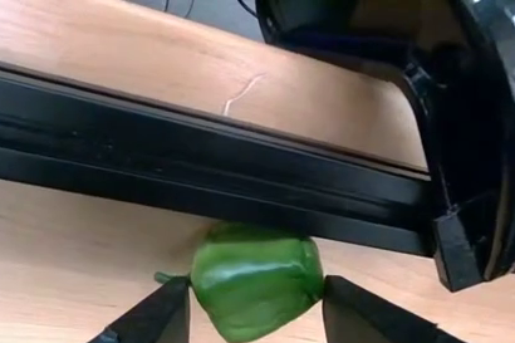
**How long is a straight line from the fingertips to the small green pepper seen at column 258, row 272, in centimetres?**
It's 1 cm.

